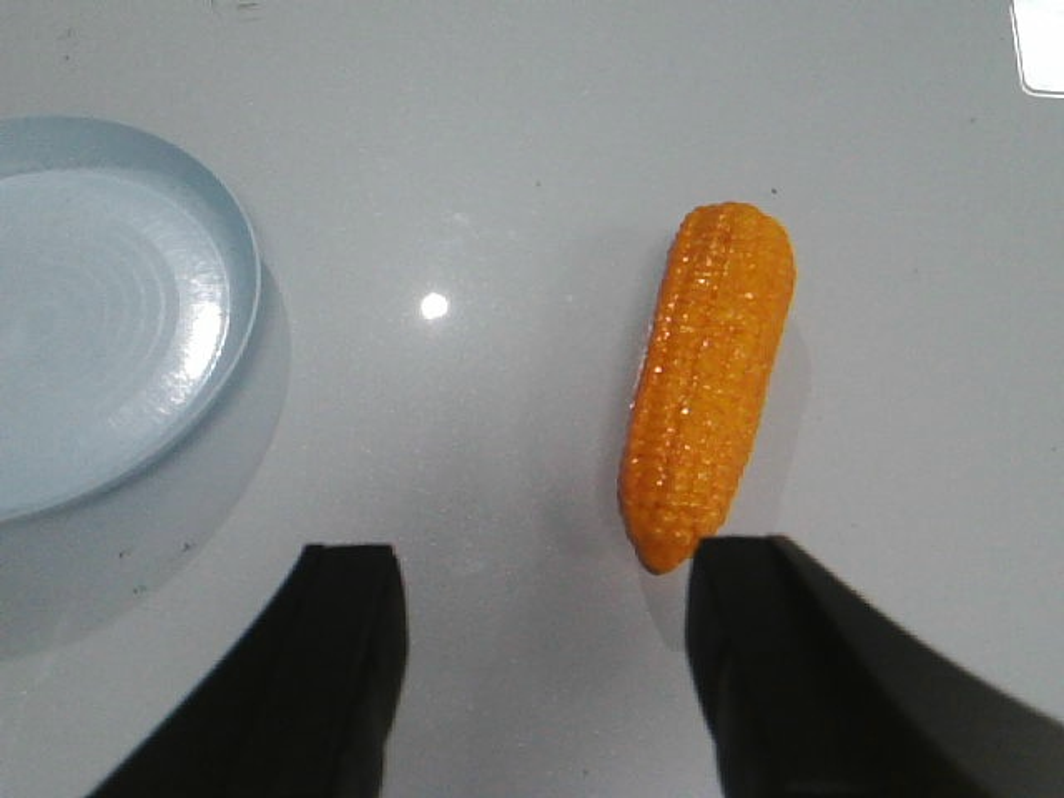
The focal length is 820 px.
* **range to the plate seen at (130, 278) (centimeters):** 35
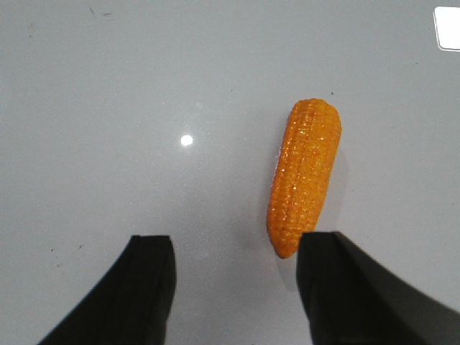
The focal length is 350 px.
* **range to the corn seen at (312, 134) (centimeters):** 28
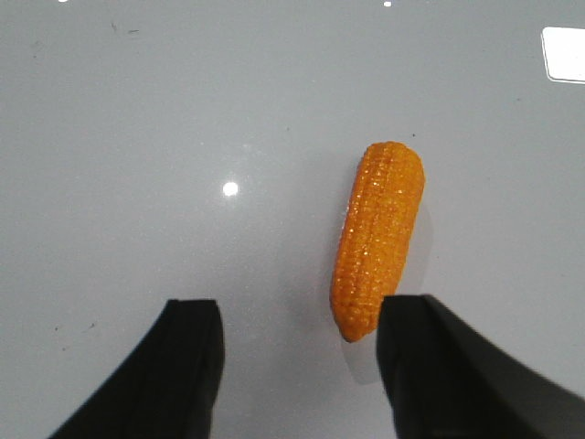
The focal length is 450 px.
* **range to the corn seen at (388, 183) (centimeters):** 28
